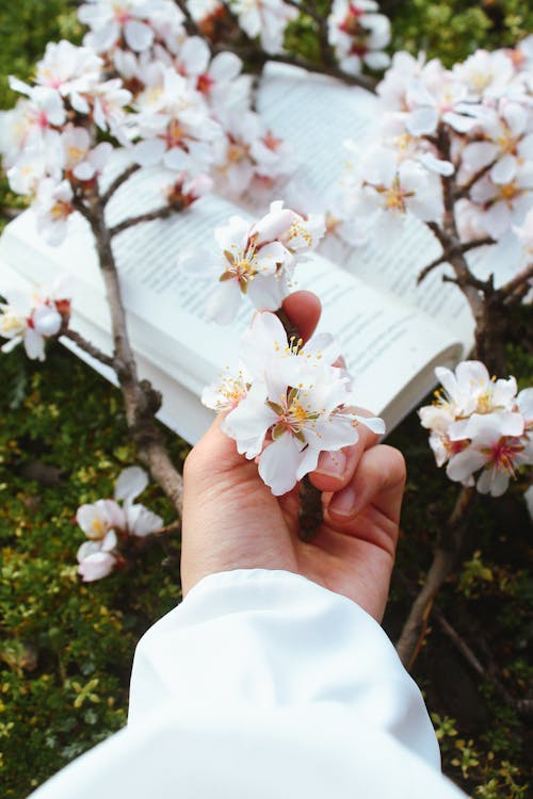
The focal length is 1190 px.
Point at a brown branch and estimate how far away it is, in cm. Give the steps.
Pixel: (128, 372)
Edges: (90, 199), (179, 512)
Apparent span = √((179 − 90)² + (512 − 199)²) = 325 px
Real span ≈ 17.0 cm
Distance from the camera = focal length × real span / apparent span = 1190 × 17.0 / 325 = 62.2 cm
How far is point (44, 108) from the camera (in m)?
0.618
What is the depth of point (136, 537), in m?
0.628
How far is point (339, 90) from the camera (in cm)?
80.4
